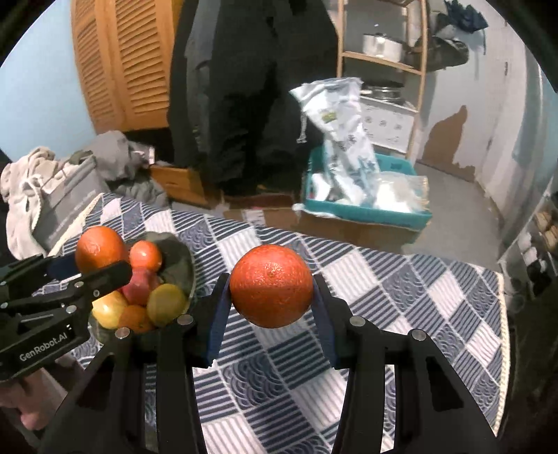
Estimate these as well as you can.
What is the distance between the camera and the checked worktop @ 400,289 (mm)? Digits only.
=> 313
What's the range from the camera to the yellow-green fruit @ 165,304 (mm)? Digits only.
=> 258
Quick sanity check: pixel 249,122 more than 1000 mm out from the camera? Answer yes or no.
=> no
